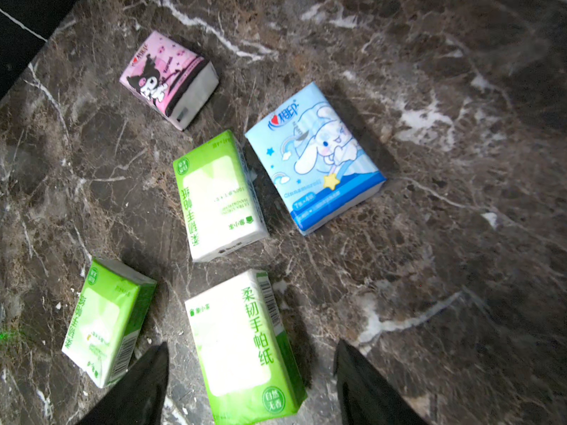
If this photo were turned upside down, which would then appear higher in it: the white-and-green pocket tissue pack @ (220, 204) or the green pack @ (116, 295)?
the green pack
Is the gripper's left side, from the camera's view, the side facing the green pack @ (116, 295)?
yes
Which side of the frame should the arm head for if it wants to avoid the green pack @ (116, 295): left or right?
right
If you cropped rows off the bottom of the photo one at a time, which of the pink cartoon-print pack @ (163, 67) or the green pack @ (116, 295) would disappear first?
the green pack
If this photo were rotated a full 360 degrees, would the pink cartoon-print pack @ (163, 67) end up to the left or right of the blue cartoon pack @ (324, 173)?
left
